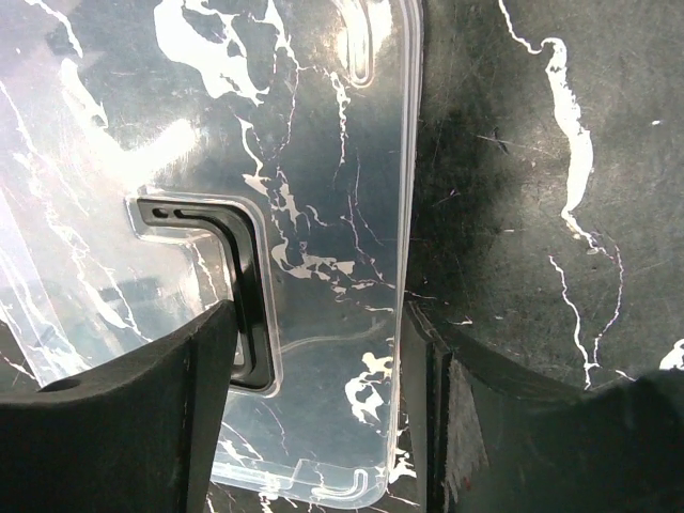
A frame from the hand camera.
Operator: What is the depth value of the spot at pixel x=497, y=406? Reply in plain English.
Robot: The spot at pixel x=497, y=406 has a depth from the camera of 0.061 m.
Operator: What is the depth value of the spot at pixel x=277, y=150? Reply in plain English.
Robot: The spot at pixel x=277, y=150 has a depth from the camera of 0.137 m.
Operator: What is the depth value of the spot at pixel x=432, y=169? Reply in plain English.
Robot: The spot at pixel x=432, y=169 has a depth from the camera of 0.129 m.
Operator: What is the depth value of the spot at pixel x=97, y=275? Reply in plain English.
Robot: The spot at pixel x=97, y=275 has a depth from the camera of 0.184 m.
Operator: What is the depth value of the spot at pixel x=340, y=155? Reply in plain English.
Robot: The spot at pixel x=340, y=155 has a depth from the camera of 0.133 m.
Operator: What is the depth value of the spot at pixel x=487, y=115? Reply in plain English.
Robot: The spot at pixel x=487, y=115 has a depth from the camera of 0.118 m.
